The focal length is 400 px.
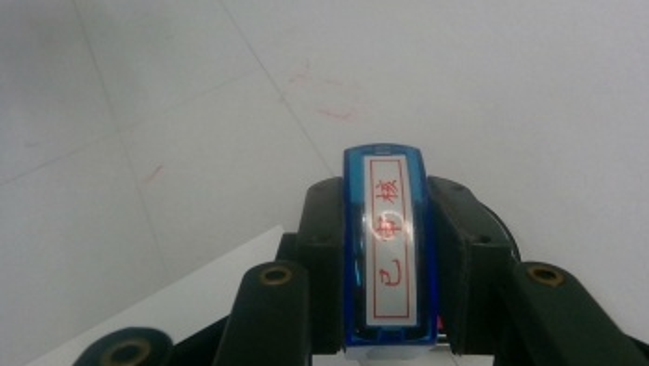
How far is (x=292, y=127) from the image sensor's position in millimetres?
225

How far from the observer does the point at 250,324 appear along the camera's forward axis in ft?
0.199

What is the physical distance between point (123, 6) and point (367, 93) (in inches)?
7.74

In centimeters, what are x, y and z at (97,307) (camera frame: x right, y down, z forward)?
(-10.2, 5.7, 18.7)

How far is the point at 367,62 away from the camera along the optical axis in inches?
9.56

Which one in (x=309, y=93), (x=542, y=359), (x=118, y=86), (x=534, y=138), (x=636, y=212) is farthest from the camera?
(x=118, y=86)

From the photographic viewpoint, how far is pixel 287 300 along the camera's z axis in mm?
66

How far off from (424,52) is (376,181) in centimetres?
17.3

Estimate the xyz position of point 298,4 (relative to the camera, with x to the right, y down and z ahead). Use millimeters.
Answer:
(-17, -121, 277)

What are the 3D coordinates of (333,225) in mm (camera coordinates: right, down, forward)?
(2, 9, 84)

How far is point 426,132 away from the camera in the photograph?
21.2 cm

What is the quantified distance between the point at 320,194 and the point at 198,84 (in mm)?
180

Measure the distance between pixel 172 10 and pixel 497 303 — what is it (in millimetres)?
294

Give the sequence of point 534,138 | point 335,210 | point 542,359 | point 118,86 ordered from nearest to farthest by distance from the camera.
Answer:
point 542,359 → point 335,210 → point 534,138 → point 118,86

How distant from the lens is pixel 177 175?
21.9 cm

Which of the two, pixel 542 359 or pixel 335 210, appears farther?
pixel 335 210

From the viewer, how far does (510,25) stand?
0.801ft

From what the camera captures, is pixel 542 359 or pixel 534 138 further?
pixel 534 138

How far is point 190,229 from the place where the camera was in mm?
201

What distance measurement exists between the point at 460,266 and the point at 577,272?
12.3cm

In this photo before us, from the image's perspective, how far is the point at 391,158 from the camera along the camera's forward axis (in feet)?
0.322

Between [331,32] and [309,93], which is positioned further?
[331,32]

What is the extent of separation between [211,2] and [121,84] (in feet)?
0.280
